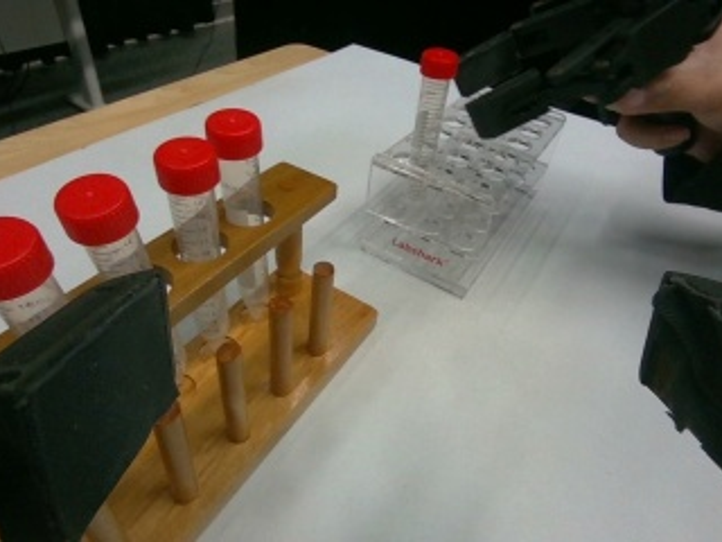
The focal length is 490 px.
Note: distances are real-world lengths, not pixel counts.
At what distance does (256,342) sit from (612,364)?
0.204 metres

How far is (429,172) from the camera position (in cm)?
28.7

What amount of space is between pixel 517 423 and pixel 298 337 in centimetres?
12.1

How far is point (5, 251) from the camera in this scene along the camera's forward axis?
0.118 m

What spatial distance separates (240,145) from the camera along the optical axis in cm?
18.0

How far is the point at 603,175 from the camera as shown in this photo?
1.499 ft

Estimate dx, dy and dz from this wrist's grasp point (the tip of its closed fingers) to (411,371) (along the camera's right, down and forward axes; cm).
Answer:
(1.8, 4.7, 15.6)

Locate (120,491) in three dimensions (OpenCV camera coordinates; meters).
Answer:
(-0.094, 0.087, 0.191)

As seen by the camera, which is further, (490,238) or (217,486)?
(490,238)

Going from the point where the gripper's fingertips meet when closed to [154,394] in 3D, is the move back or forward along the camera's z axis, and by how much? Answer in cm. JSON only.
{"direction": "back", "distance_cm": 3.3}

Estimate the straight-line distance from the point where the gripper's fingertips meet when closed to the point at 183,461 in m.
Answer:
0.112

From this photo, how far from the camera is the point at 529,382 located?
270 mm

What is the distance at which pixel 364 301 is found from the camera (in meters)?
0.283

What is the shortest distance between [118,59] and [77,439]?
7.999 ft

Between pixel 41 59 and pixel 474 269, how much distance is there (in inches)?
87.76

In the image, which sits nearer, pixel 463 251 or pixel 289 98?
pixel 463 251

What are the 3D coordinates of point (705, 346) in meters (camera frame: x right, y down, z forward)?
(0.053, 0.012, 0.074)

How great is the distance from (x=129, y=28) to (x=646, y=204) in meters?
2.369

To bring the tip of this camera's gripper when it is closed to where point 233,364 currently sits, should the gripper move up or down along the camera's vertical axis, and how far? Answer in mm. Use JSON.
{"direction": "down", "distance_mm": 26}

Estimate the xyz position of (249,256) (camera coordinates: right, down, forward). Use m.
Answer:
(-0.046, -0.006, 0.202)

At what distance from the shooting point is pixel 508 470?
230 mm

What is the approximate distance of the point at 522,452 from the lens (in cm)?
23.8

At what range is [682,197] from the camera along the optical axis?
320mm

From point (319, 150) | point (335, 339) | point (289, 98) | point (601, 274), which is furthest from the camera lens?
point (289, 98)

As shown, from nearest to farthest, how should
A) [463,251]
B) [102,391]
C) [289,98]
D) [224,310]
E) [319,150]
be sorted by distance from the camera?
1. [102,391]
2. [224,310]
3. [463,251]
4. [319,150]
5. [289,98]

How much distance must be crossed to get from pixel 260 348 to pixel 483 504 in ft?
0.422
